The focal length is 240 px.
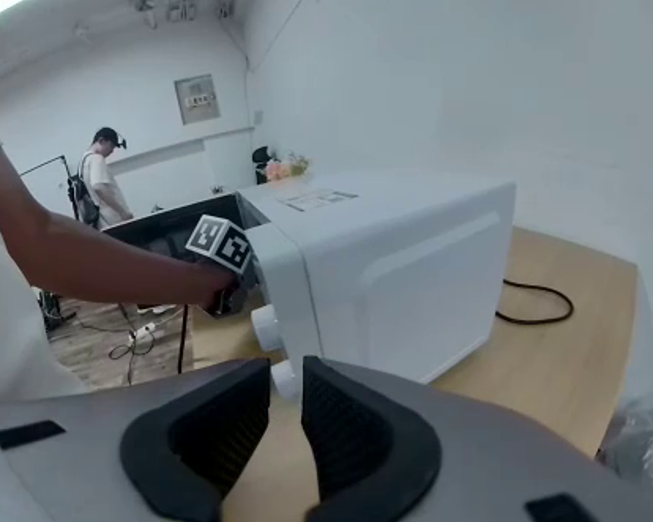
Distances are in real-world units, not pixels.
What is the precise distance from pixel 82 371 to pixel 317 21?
2775 millimetres

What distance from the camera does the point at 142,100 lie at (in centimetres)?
173.2

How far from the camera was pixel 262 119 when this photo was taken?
2.206 meters

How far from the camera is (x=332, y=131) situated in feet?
4.589

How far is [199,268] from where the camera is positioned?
1.073ft

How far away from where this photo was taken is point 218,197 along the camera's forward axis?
47.8 cm

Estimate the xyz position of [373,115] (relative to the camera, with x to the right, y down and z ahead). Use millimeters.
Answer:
(252, -715, 1076)

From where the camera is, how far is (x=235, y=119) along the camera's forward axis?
2.299 metres

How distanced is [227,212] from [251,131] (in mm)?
2463

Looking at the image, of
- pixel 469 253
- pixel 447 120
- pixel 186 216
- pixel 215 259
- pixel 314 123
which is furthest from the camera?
pixel 314 123

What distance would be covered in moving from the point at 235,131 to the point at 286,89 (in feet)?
3.363

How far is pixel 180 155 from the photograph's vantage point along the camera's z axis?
2162mm

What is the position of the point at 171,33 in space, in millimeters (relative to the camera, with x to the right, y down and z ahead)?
(-1595, -2469, 1579)

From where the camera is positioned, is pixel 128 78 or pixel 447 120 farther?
pixel 128 78

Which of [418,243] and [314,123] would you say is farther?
[314,123]

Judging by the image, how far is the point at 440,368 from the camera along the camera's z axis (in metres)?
0.307

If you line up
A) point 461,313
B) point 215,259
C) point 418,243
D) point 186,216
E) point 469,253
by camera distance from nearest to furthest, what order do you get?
point 418,243 → point 469,253 → point 461,313 → point 215,259 → point 186,216

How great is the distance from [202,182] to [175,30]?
5.951ft

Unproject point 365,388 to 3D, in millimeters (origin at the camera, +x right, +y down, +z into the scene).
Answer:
(15, 46, 82)

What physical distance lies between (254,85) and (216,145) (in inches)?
31.25

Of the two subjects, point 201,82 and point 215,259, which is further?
point 201,82

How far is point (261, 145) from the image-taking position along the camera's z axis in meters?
2.472

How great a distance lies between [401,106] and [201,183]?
229.9 cm
